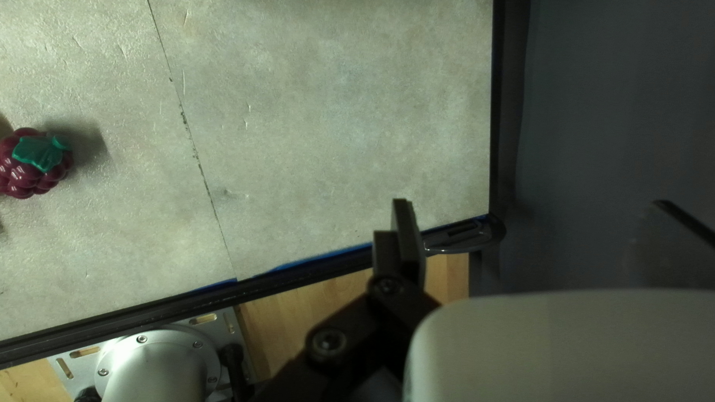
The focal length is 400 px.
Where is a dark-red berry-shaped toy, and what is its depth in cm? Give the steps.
Pixel: (35, 152)
Opposite edges: (36, 130), (36, 194)
Size in pixels = 194 - 130 = 64 px
True size: about 5.0 cm
Distance = focal length * true size / size in pixels = 400 * 5.0 / 64 = 31.2 cm
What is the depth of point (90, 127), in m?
0.335
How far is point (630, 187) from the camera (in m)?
0.369
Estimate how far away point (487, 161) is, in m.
0.460
